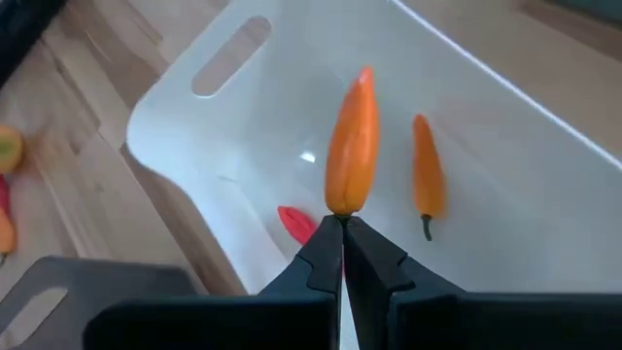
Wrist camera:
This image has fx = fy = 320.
How much distance separates the camera from the orange carrot at column 352, row 144? (Unit: cm) about 9.7 cm
how about the white basket at column 544, row 210, is it farther than 10 cm from the camera yep
Point column 431, row 77 closer than 10 cm to the lens? nope
What is the distance between the camera and point column 599, row 84? (Unit: cm) about 16.1 cm
At what distance from the camera does point column 464, row 91 appear? (Unit: cm) about 18.4 cm
I want to know how far point column 289, row 152 is from the camera. (Unit: cm) about 21.1 cm
